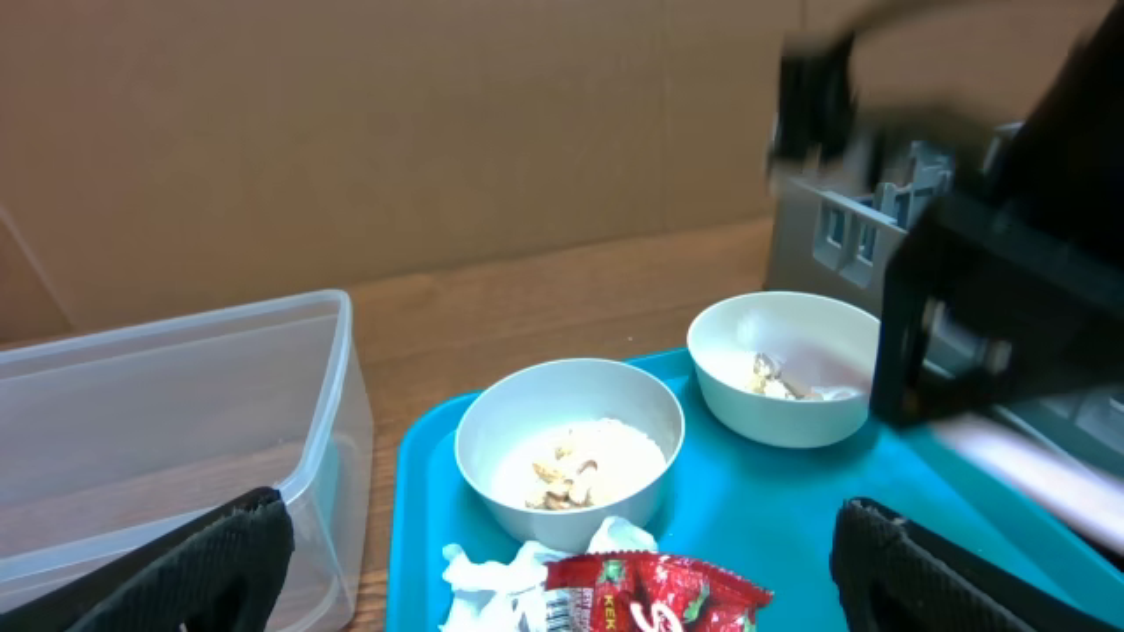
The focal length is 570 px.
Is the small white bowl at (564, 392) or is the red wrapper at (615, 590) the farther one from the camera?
The small white bowl
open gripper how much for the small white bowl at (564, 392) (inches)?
4.6 inches
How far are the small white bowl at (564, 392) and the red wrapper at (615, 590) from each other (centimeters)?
16.9 centimeters
